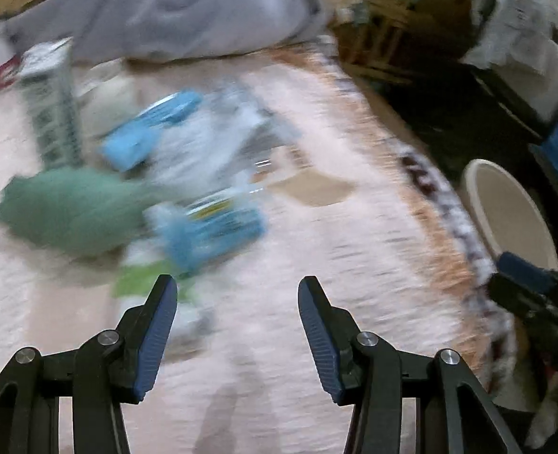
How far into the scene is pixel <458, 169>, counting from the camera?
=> roughly 1.186 meters
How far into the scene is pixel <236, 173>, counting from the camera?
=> roughly 0.208 meters
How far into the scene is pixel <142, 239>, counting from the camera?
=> roughly 0.177 meters
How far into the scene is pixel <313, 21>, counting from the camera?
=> roughly 0.329 meters
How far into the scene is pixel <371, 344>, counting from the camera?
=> roughly 0.079 meters
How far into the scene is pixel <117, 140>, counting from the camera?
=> roughly 0.219 meters
